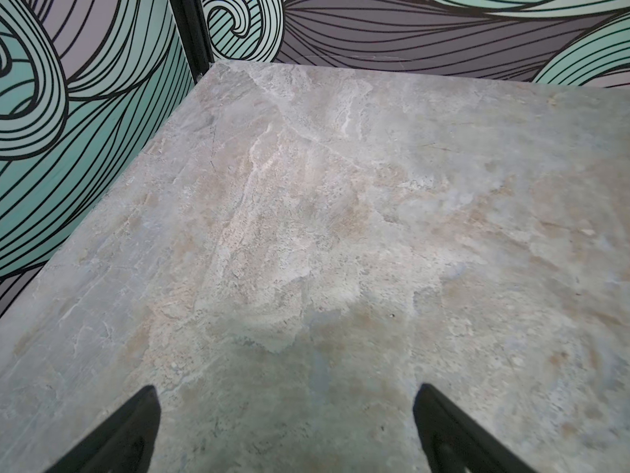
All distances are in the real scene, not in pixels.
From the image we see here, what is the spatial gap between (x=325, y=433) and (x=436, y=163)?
225 mm

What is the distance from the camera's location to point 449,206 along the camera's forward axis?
22.9cm

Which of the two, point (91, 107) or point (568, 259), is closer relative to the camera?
point (568, 259)

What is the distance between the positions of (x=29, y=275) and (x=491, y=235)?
0.396 metres

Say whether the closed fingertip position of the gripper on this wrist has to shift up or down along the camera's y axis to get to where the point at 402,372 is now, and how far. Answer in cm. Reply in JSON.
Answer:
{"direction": "down", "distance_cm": 1.9}

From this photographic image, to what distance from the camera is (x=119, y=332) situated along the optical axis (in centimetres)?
15.7

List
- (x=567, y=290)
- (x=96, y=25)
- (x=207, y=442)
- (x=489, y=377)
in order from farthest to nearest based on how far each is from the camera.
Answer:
(x=96, y=25) > (x=567, y=290) > (x=489, y=377) > (x=207, y=442)

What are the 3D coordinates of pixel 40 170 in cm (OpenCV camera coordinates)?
(-24.9, -5.6, 21.5)

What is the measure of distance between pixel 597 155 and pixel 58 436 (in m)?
0.448

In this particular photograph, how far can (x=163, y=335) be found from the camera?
0.158m

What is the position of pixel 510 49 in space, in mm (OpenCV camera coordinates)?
(230, -207, 350)

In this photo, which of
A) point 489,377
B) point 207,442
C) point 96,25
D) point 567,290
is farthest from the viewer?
point 96,25

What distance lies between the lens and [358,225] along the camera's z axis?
0.704 ft

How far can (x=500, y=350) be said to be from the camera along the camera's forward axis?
0.545 ft

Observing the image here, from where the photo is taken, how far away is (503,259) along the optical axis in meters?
0.202

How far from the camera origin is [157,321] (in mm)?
163

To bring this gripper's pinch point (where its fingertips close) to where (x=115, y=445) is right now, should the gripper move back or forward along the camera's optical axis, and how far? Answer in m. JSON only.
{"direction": "back", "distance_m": 0.030}

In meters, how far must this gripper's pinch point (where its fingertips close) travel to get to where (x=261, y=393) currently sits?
0.062

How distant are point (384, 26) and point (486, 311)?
0.337m

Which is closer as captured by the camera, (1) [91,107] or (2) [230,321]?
(2) [230,321]

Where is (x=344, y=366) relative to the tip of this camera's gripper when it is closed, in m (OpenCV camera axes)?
(0.028, 0.018, 0.063)

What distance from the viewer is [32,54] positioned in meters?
0.199

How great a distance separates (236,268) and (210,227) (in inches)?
1.76

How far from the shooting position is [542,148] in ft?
0.901

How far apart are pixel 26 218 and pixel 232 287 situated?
0.206m

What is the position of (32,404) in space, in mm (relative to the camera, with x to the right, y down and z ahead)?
(-162, 90, 132)

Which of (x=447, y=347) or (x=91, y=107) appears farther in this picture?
(x=91, y=107)
